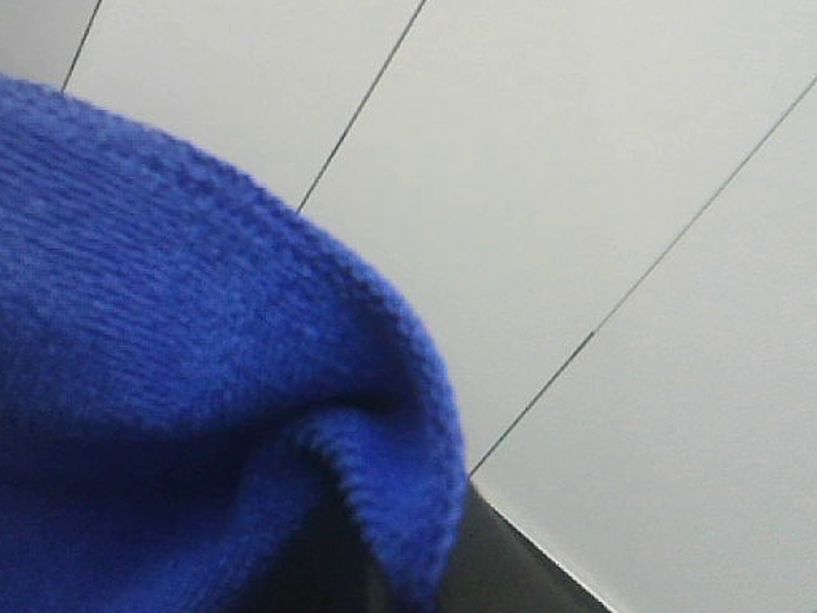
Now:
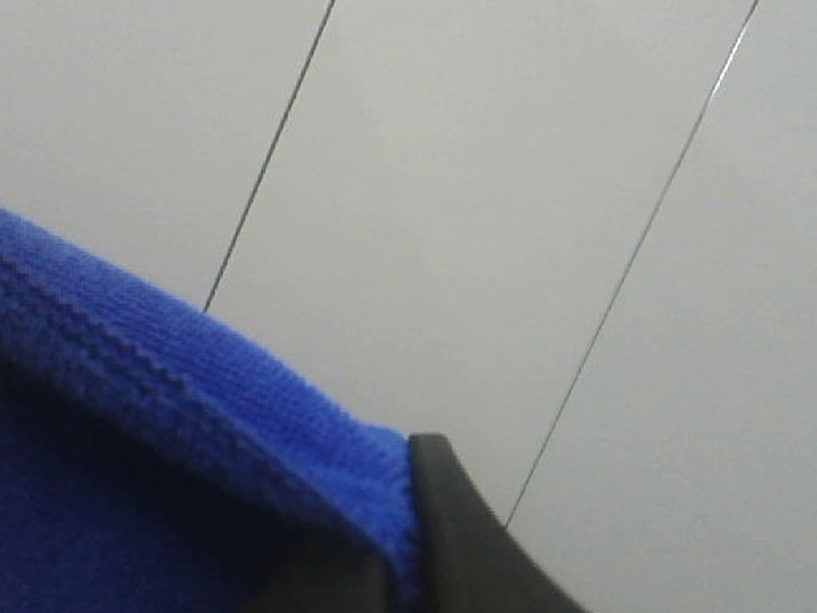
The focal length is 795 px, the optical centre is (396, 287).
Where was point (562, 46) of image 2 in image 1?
out of view
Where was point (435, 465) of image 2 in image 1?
on the gripper
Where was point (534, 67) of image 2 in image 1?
out of view
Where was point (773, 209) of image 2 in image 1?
out of view
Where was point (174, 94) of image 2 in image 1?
out of view
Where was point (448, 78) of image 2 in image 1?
out of view
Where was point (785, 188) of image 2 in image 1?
out of view
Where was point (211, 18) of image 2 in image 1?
out of view
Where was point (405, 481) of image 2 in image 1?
on the gripper
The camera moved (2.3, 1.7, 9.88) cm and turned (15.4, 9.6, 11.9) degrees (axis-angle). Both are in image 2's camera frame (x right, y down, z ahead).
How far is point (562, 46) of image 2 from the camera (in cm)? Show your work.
In image 1: out of view, so can't triangulate
Estimated depth ≈ 60.1 cm
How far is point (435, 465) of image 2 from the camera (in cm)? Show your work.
In image 1: it moves with the camera, so can't triangulate
Estimated depth ≈ 10.4 cm
